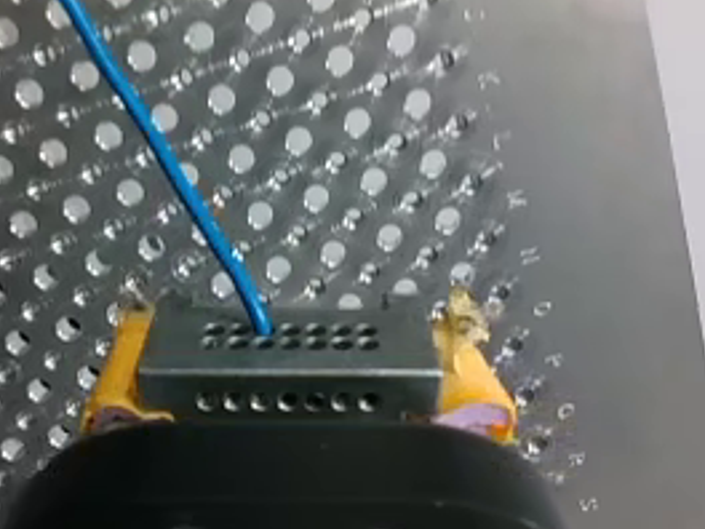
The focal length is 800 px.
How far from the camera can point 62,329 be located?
0.931 ft

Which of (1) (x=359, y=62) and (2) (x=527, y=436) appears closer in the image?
(1) (x=359, y=62)

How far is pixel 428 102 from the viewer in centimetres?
27.0

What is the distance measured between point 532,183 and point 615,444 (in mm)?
115

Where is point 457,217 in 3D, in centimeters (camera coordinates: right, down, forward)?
(3.7, -1.6, 28.5)

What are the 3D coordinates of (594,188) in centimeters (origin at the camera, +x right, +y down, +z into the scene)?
(8.6, -2.7, 29.7)

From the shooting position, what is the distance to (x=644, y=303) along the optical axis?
310mm

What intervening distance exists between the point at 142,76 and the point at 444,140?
102 millimetres

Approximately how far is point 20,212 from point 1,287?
0.031 m

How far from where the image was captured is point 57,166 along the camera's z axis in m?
0.267

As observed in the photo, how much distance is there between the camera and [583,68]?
28.5cm

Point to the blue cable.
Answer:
(148,132)

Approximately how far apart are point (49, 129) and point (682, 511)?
28.6cm

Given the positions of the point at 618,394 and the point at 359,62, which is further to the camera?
the point at 618,394

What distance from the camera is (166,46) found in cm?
25.8

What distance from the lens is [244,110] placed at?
0.869 feet

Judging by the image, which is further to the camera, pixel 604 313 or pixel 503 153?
pixel 604 313

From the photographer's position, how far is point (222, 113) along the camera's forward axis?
26.4cm

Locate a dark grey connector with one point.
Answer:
[284,367]
